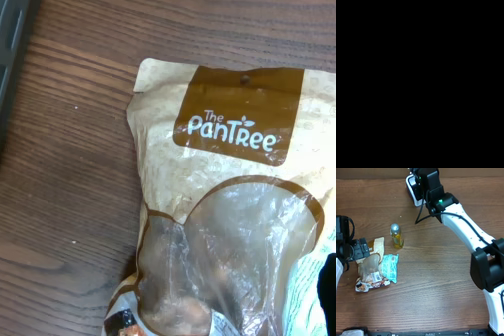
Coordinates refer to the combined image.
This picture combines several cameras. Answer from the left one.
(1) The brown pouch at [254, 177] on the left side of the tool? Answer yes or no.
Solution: No.
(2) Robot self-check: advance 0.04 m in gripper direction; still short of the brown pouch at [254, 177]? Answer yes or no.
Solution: Yes.
